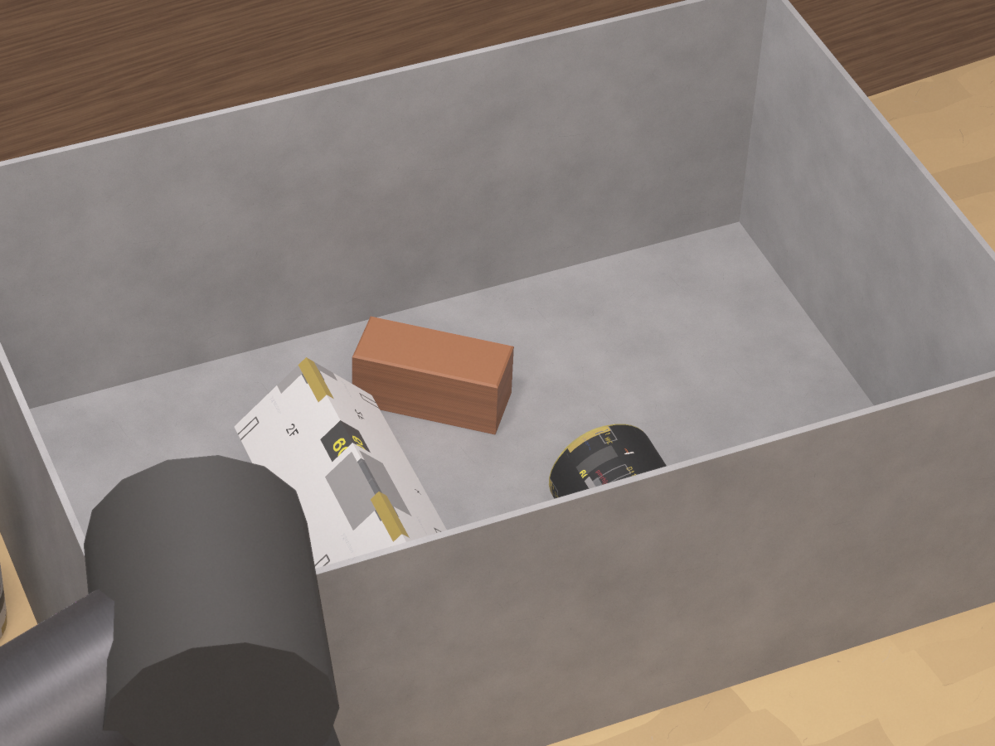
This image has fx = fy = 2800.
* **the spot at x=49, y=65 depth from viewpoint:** 3.17 metres.
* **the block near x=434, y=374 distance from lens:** 1.89 metres.
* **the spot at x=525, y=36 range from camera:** 3.24 metres.
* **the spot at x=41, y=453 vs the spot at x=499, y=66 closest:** The spot at x=41, y=453.
